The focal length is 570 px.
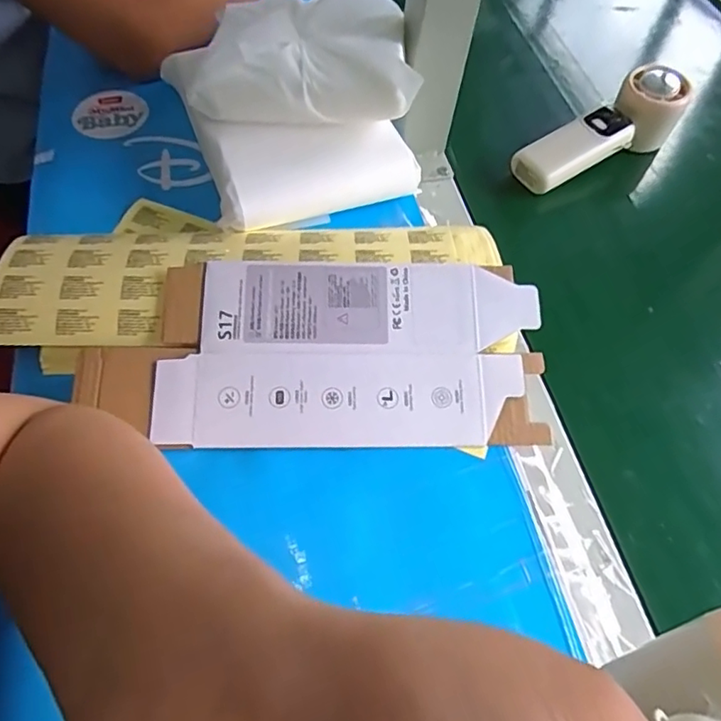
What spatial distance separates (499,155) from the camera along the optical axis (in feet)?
1.792

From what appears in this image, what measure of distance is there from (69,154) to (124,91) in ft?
0.251

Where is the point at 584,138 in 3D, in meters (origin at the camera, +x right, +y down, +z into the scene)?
(0.191, -0.190, 0.475)

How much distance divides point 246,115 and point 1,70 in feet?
1.428

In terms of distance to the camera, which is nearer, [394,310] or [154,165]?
[394,310]

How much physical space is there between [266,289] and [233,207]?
66 millimetres

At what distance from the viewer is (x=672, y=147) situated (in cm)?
64.4

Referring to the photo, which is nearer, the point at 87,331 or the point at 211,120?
the point at 87,331

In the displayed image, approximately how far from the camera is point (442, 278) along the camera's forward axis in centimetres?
36.9

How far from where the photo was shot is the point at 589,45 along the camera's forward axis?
1.977 feet

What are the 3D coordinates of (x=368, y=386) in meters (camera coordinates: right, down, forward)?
(0.004, 0.015, 0.349)

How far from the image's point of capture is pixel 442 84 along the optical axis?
16.56 inches

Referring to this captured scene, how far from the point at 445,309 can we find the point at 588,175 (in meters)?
0.236

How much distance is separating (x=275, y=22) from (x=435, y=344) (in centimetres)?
23.5

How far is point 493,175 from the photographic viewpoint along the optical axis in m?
0.533

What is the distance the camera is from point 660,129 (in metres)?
0.496

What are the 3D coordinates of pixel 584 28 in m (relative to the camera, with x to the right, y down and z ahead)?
(0.250, -0.372, 0.612)

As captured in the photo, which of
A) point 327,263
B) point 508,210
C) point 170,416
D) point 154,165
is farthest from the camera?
point 508,210

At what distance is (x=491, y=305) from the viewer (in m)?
0.365

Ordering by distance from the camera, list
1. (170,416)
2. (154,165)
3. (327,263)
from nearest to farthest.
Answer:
(170,416) < (327,263) < (154,165)

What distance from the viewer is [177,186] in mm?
441

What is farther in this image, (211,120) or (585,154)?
(585,154)

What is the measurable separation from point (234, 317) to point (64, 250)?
129 millimetres
